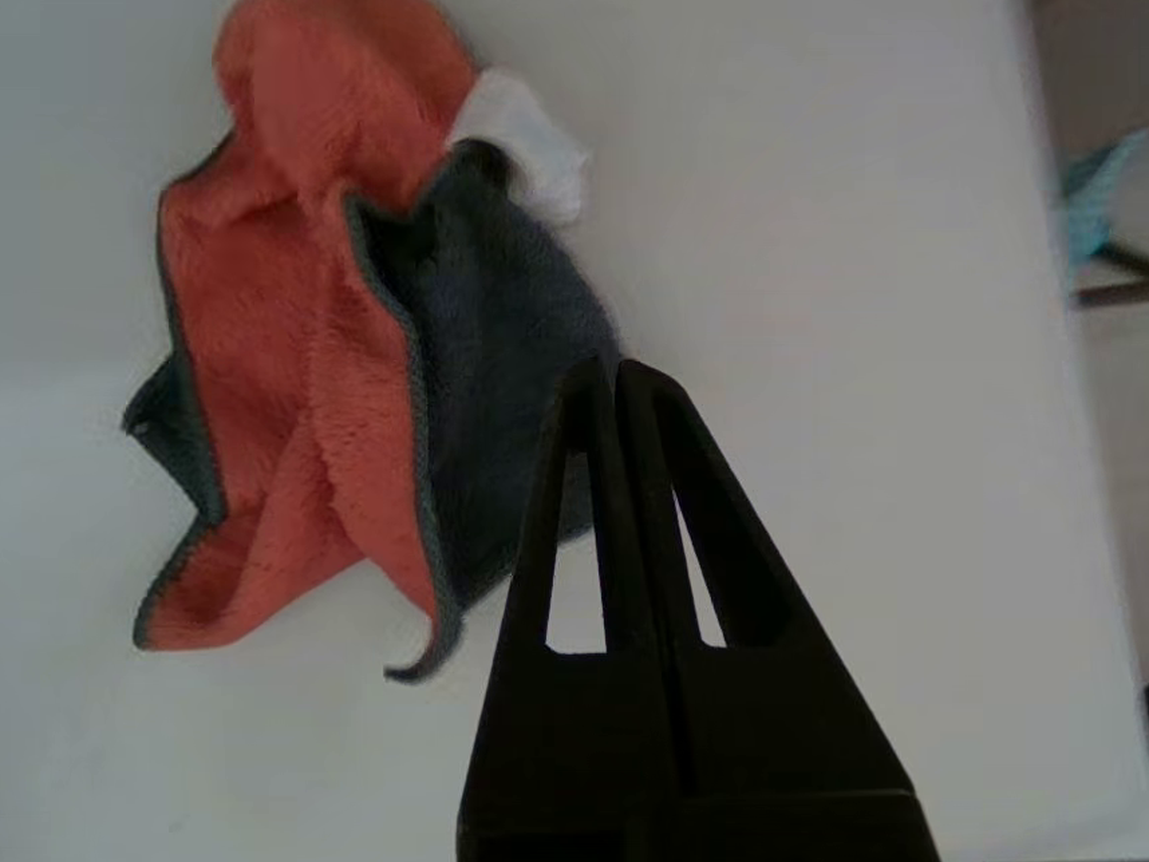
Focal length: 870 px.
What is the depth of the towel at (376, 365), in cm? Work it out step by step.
Real span ≈ 16.0 cm
Endpoints: (343, 569), (435, 3)
Span in pixels = √((435 − 343)² + (569 − 3)²) = 573 px
Distance from the camera = focal length × real span ÷ span in pixels = 870 × 16.0 ÷ 573 = 24.3 cm
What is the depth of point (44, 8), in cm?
23.8
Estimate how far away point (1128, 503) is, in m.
1.140
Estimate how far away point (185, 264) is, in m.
0.237
